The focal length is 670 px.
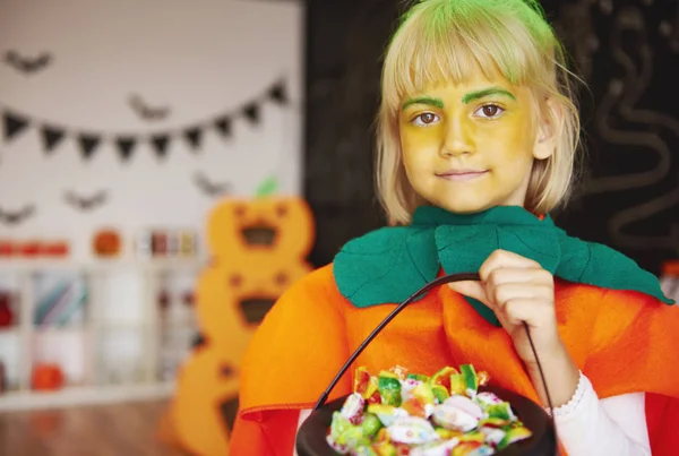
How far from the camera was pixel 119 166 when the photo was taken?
14.0 ft

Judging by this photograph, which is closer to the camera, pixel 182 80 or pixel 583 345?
pixel 583 345

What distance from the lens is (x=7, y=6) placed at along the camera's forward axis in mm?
4031

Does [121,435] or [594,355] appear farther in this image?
[121,435]

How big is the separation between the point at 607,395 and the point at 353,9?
301 cm

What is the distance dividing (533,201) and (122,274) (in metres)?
3.91

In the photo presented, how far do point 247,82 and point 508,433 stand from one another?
13.9ft

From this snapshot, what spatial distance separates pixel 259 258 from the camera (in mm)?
3119

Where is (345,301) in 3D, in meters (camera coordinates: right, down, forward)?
(0.01, 0.09, 0.81)

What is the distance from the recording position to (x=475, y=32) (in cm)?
73

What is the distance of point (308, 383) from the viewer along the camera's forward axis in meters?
0.79

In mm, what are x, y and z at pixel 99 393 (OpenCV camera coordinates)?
(-1443, 992, 4023)

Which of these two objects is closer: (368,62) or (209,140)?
(368,62)

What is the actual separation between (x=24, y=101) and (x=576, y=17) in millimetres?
3581

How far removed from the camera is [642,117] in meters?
1.83

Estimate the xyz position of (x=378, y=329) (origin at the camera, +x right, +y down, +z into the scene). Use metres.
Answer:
(0.04, 0.10, 0.64)

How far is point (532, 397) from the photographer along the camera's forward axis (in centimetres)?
67

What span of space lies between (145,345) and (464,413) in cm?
389

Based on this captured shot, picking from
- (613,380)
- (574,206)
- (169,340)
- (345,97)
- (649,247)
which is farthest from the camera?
(169,340)

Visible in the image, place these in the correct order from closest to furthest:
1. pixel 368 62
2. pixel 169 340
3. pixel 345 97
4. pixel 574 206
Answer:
pixel 574 206 → pixel 368 62 → pixel 345 97 → pixel 169 340

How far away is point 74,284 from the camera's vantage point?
4156mm

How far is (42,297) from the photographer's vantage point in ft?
13.7

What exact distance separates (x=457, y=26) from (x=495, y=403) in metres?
0.41
